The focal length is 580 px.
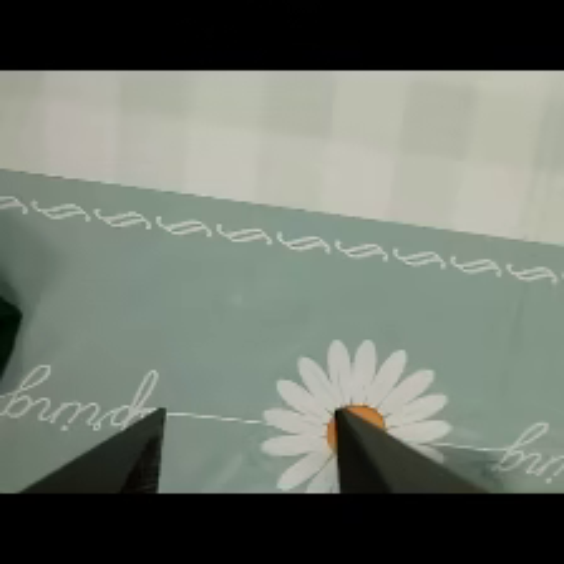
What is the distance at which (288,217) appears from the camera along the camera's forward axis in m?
0.339

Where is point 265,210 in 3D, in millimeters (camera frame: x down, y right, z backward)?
(-61, 12, -337)

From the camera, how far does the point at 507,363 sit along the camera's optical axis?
1.189ft

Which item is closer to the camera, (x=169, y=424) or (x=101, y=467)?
(x=101, y=467)

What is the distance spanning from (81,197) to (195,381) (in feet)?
0.420

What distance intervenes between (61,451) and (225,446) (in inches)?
4.03

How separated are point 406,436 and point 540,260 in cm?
13.5

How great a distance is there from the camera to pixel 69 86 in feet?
1.039

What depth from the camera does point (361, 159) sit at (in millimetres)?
333

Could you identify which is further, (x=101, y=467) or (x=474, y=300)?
(x=474, y=300)

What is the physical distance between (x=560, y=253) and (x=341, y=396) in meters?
0.158

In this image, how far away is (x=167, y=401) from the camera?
0.358 m

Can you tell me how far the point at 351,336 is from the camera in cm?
35.5

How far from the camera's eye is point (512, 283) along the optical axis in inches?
13.89

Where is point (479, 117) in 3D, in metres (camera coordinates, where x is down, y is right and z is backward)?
(-0.113, 0.134, -0.331)

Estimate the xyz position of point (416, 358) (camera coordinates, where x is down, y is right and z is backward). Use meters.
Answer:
(0.028, 0.107, -0.359)

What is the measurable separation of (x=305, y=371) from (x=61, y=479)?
0.237 meters

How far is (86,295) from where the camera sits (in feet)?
1.127

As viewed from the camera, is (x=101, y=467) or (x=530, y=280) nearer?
(x=101, y=467)

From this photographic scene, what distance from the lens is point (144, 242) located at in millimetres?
338
